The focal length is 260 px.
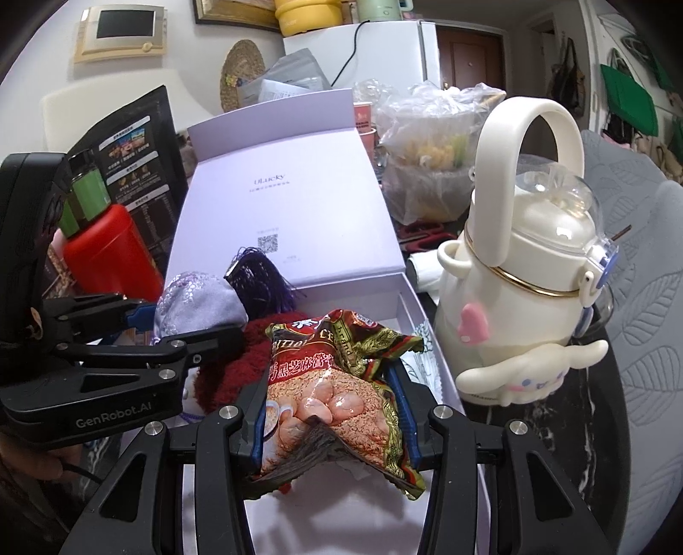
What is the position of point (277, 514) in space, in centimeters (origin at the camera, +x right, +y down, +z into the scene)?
(-3.9, 14.9, 12.6)

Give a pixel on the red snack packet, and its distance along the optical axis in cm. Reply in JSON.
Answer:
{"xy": [337, 384], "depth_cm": 7.3}

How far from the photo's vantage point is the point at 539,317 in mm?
95

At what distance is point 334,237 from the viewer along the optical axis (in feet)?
0.723

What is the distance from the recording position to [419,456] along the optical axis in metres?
0.061

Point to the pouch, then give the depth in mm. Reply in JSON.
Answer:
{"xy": [197, 303], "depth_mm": 139}

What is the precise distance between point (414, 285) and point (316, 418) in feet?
0.687

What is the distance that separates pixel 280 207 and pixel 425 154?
0.639ft

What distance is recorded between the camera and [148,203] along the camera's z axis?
0.262m

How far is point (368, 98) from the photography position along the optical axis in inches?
18.35

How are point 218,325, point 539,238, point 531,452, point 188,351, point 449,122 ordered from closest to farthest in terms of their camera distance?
point 531,452
point 539,238
point 188,351
point 218,325
point 449,122

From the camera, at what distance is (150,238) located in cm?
28.2

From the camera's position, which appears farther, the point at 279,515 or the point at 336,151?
the point at 336,151

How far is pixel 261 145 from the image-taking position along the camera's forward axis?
29.3cm

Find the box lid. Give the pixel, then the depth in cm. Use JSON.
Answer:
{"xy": [282, 205], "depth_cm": 24.1}

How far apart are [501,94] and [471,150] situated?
9.6cm

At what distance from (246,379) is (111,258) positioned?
0.210m

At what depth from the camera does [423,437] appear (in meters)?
0.067

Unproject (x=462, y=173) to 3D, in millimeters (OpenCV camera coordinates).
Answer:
(167, -156, 294)

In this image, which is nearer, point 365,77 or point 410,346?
point 410,346
